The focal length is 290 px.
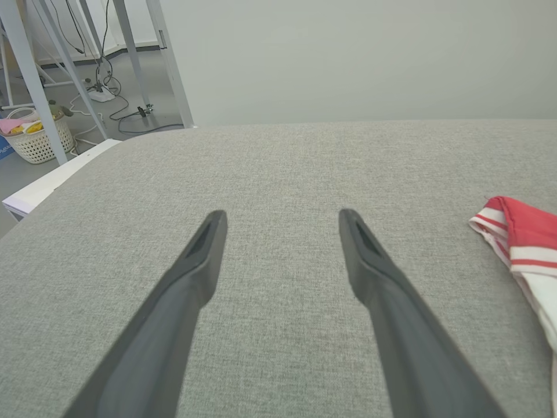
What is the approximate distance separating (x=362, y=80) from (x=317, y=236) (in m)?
0.458

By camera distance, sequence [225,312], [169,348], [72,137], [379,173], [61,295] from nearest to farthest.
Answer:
1. [169,348]
2. [225,312]
3. [61,295]
4. [379,173]
5. [72,137]

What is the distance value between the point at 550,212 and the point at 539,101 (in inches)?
18.70

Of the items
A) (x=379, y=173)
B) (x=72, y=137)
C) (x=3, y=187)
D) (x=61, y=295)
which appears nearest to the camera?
(x=61, y=295)

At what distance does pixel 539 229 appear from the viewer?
17.7 centimetres

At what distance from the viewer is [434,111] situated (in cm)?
57.5

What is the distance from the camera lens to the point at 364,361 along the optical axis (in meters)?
0.155

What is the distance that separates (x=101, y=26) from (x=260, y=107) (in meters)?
2.428

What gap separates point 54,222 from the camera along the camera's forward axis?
0.919ft

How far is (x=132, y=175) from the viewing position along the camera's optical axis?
0.326 meters

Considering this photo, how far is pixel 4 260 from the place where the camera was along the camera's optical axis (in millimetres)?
248

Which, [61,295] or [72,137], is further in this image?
[72,137]

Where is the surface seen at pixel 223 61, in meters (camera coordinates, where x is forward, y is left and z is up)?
(0.574, 0.115, 0.310)

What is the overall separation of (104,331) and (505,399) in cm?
23.0

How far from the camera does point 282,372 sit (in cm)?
15.6

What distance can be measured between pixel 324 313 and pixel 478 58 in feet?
1.883

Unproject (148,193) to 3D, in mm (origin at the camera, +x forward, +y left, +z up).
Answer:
(292, 136, 17)

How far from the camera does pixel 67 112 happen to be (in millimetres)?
1241

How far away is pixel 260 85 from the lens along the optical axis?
59.7 centimetres

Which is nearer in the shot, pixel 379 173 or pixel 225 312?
pixel 225 312

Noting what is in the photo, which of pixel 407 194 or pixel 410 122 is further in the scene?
pixel 410 122

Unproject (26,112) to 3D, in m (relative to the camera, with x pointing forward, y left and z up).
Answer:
(1.232, 1.175, 0.450)

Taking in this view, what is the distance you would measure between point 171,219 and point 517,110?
669 millimetres
